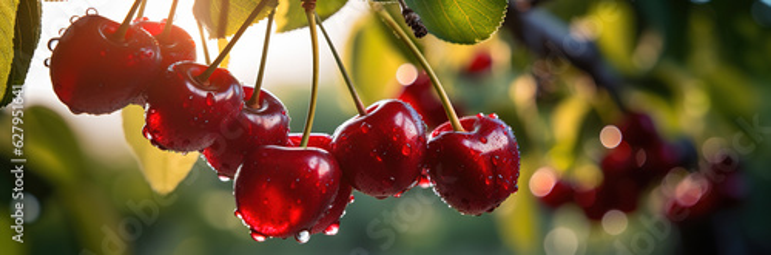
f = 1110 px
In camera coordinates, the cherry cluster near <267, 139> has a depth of 249 mm.
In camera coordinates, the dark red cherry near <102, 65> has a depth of 232 mm.
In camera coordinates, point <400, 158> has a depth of 246 mm.
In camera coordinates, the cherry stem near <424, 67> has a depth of 264 mm.
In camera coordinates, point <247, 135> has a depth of 246 mm.
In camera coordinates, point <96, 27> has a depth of 234 mm.
